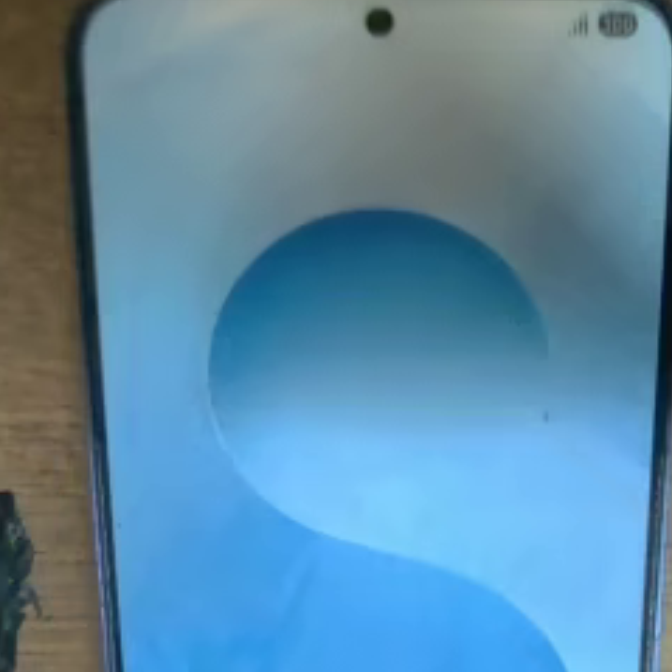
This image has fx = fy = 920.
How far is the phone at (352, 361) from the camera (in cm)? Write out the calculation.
Actual size ≈ 7.5 cm
Endpoints: (88, 361), (670, 361)
Size in the image = 670 - 88 = 582 px
Distance = focal length · actual size / size in the image = 920 · 7.5 / 582 = 11.9 cm
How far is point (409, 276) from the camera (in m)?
0.116
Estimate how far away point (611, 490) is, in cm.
12.2
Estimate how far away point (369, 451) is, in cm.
12.0
